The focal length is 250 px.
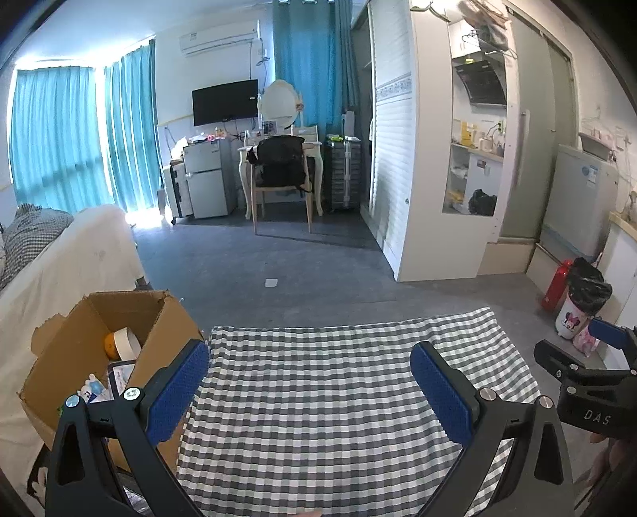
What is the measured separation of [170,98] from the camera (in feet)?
6.34

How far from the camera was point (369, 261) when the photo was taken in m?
1.58

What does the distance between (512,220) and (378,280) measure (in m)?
1.05

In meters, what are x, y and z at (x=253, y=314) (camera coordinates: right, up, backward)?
(-0.273, -0.211, -1.197)

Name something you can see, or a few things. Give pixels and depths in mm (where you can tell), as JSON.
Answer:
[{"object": "grey checked cloth", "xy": [318, 377], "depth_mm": 336}, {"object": "chair", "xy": [282, 189], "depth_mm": 1749}, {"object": "white cover", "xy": [59, 271]}, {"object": "small fridge", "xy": [207, 181], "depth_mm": 2153}, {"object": "open brown cardboard box", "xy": [167, 330], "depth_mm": 305}]

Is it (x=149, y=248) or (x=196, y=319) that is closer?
(x=196, y=319)

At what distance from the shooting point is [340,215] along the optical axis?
7.487ft

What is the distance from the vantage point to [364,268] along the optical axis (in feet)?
4.96

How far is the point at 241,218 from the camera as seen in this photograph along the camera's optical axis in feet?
7.61

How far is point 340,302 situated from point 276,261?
567 mm

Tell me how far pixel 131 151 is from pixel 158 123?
22.69 inches

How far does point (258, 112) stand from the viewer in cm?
207.2

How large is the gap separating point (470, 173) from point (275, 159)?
122.9 centimetres

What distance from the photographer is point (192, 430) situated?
0.25 meters

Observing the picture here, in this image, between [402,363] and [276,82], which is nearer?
[402,363]

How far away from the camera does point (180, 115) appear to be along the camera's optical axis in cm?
206.0

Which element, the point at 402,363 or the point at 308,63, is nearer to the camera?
the point at 402,363

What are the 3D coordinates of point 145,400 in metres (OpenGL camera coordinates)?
(-0.054, -0.043, -0.060)
